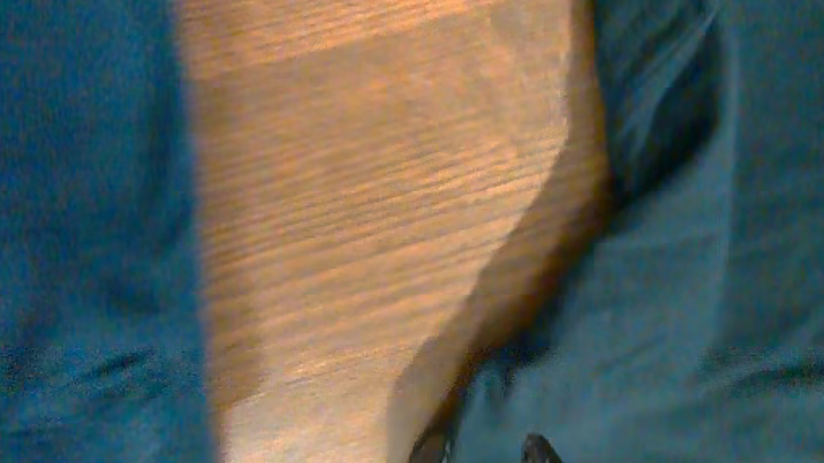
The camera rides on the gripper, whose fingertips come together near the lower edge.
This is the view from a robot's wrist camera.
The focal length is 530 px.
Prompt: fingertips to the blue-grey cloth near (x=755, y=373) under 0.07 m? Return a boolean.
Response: False

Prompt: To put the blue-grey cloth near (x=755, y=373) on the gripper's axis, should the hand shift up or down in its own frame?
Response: Down

